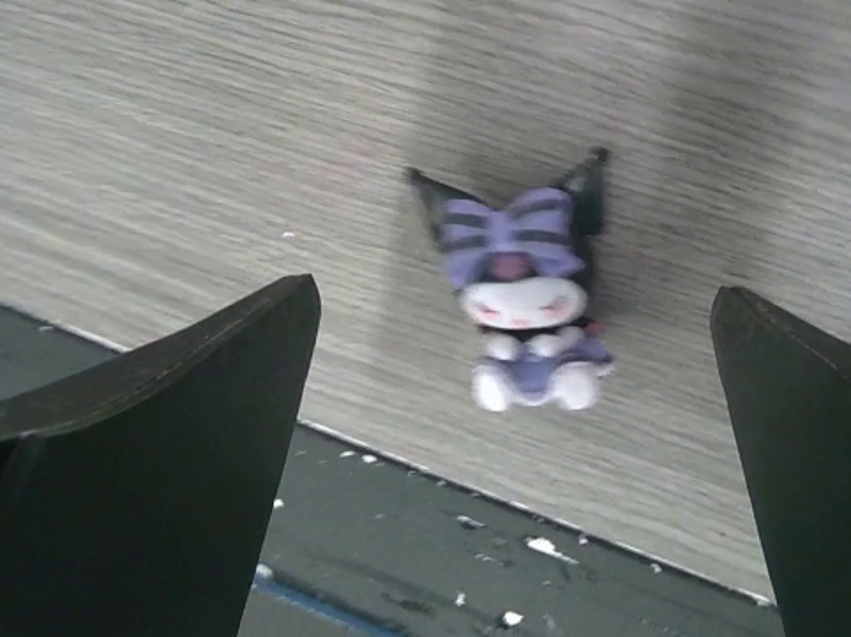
<question>Distance the end effector must still advance to come level with the black toy at (518, 260), in millimeters? Format: JSON</question>
<answer>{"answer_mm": 11}</answer>
